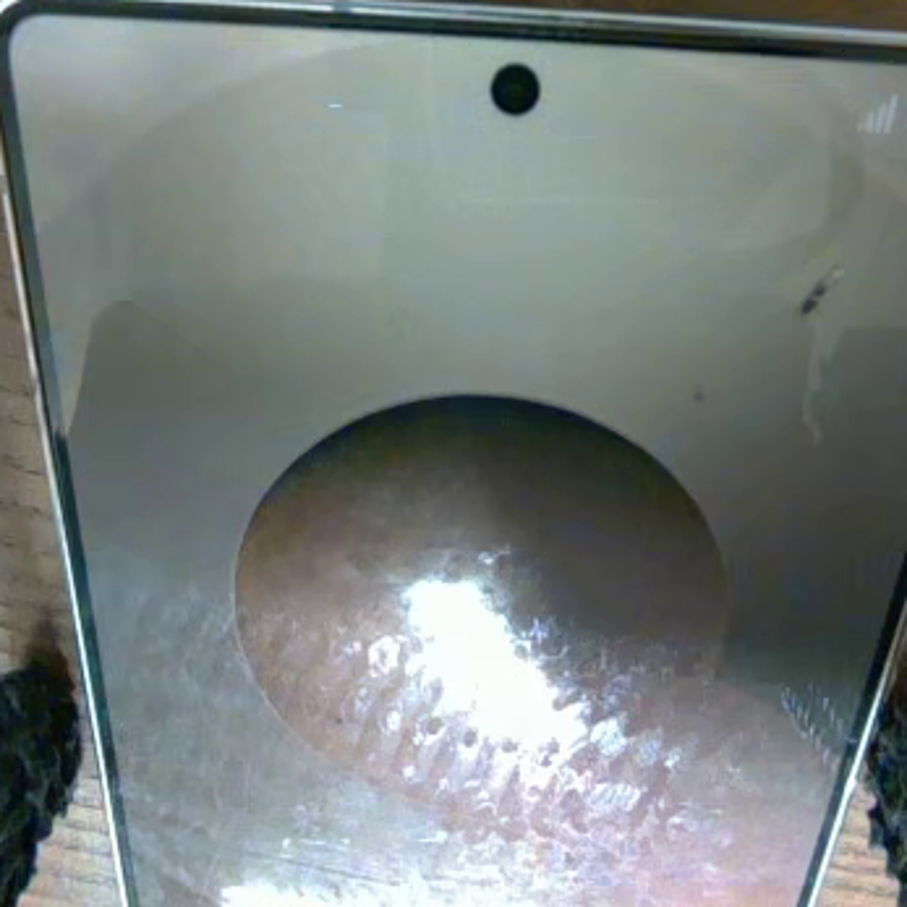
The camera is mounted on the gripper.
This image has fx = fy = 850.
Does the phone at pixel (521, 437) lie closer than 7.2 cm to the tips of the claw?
Yes

